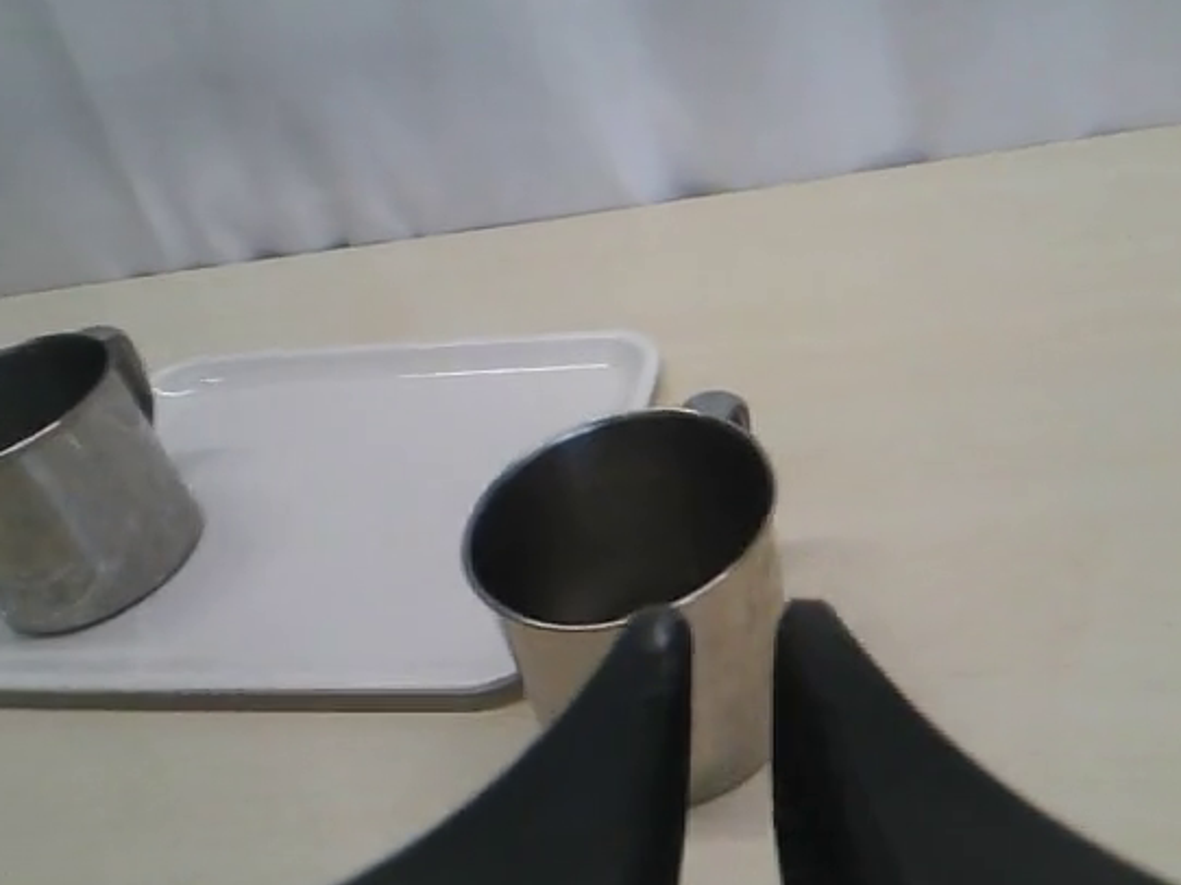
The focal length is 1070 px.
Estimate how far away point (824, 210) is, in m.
0.579
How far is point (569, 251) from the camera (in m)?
0.593
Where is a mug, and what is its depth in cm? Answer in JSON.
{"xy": [99, 513], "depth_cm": 38.7}
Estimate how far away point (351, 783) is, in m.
0.324
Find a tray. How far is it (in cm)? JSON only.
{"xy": [336, 467], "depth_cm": 46.1}
